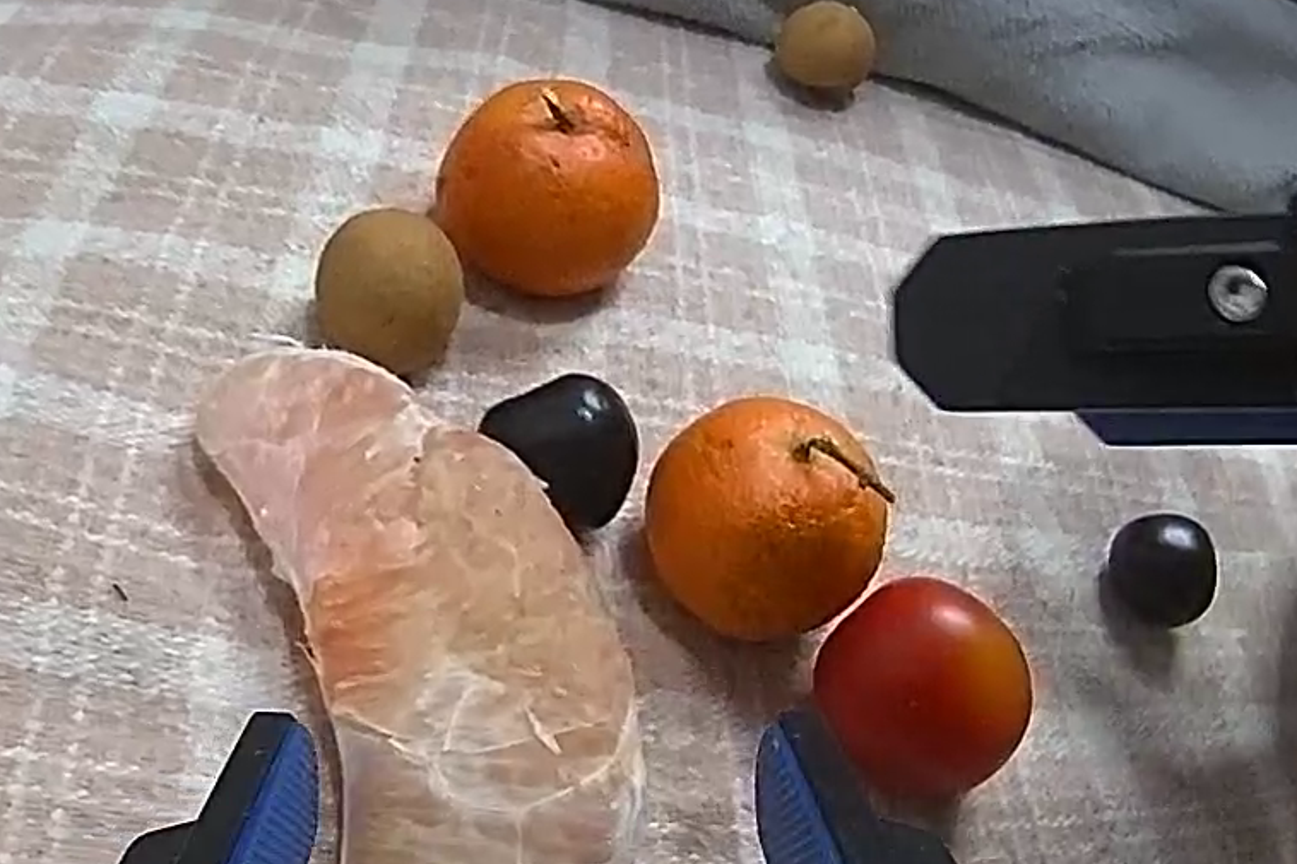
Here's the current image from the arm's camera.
how wide would u say the large orange at pixel [543, 189] is
Report lengths in mm. Answer: 39
Tell me how far into the scene the peeled pink pomelo segment at pixel [476, 674] sits, measured from the camera. Report lengths in mm. Answer: 122
What distance is the large orange at pixel [543, 189] from the camera at? Report lengths in mm. Answer: 175
